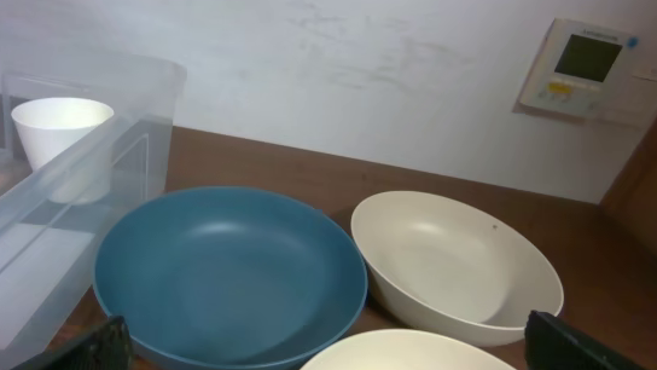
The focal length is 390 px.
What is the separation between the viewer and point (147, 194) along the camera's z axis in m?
0.358

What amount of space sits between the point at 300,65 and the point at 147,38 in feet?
0.702

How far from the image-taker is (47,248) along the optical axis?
0.217 meters

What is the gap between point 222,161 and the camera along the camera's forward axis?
534 mm

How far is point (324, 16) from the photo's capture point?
0.542 meters

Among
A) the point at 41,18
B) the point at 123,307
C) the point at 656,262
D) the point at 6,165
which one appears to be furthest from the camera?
the point at 656,262

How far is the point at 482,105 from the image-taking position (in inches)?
24.24

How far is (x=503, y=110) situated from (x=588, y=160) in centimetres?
19.2

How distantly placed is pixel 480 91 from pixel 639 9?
0.238m

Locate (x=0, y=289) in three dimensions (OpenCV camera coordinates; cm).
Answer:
(-16.1, 5.1, 18.6)

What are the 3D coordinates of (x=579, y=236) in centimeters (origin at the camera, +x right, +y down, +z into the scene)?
(37.2, 7.7, 58.6)

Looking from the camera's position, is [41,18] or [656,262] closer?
[41,18]

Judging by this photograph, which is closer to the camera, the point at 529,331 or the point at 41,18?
the point at 529,331

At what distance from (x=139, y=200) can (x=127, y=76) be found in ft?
0.460

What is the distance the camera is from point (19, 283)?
0.200m

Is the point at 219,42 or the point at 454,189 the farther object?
the point at 454,189

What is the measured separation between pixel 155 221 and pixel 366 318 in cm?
20.2

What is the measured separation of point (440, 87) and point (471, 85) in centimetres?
4.8

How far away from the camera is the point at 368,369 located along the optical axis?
0.251 m

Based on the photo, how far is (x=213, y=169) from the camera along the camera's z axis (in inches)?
20.00

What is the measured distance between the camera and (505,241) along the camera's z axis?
435 millimetres

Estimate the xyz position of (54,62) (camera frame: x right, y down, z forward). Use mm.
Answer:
(-273, -122, 383)

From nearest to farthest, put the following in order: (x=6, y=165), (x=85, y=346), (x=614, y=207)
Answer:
(x=85, y=346) → (x=6, y=165) → (x=614, y=207)
